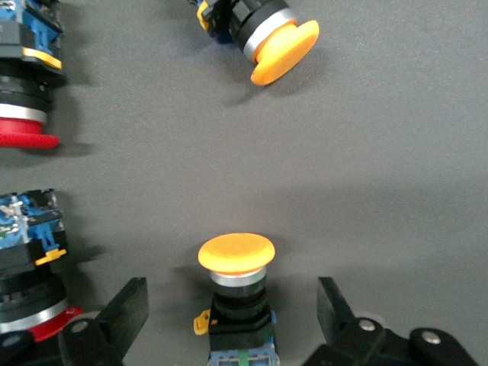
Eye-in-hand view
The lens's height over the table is 16.4 centimeters.
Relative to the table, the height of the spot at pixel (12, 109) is 2.9 centimeters.
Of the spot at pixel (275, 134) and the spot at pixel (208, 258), the spot at pixel (208, 258) is higher.
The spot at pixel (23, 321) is 3.1 centimeters above the table.
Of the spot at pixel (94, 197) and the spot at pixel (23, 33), the spot at pixel (94, 197) is lower.
